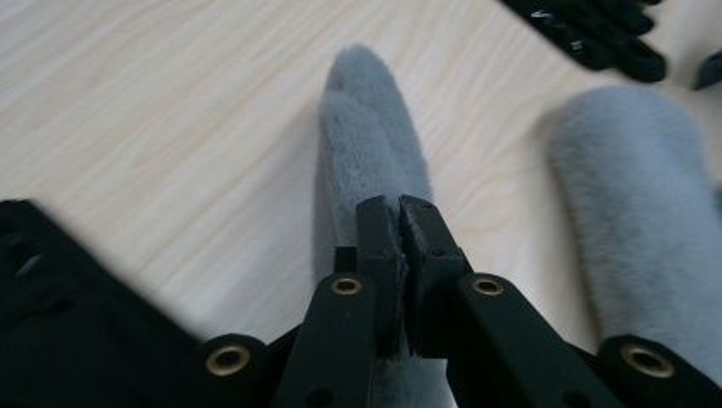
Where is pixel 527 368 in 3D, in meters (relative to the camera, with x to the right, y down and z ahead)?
(0.024, 0.024, 0.053)

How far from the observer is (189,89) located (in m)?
0.23

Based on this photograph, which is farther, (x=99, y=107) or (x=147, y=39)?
(x=147, y=39)

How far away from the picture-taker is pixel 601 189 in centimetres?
18.1

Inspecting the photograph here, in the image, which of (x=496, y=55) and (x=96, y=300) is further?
(x=496, y=55)

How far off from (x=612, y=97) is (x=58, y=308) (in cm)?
29.1

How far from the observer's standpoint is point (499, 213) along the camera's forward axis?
0.20 meters

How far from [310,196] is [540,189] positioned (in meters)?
0.13

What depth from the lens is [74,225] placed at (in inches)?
7.49

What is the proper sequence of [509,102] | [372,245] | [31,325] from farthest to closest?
[509,102], [31,325], [372,245]

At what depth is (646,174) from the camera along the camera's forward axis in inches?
6.87

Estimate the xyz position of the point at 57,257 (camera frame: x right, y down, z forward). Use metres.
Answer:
(-0.142, 0.026, 0.171)

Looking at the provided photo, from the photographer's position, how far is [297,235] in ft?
0.64

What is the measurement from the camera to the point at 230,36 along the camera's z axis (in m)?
0.25

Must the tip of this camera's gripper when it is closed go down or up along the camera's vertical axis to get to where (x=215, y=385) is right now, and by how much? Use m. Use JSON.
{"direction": "down", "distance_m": 0.020}

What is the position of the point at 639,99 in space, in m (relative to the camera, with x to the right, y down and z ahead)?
(0.151, -0.056, 0.197)

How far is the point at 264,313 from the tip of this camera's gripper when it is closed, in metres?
0.10

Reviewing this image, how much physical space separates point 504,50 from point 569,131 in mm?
87

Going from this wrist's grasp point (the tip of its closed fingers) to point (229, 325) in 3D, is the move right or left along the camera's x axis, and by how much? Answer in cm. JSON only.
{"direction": "left", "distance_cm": 7.2}

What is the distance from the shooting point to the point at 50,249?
6.82 inches

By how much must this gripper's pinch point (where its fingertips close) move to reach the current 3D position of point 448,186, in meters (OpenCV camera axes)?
(0.040, -0.016, 0.098)

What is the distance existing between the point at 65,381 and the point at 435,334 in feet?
0.52

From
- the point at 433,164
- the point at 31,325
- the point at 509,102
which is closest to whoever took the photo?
the point at 31,325

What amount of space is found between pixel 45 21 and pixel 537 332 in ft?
1.11

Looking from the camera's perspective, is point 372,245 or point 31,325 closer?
point 372,245

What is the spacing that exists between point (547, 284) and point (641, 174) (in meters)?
0.07

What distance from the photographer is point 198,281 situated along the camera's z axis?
0.595 feet
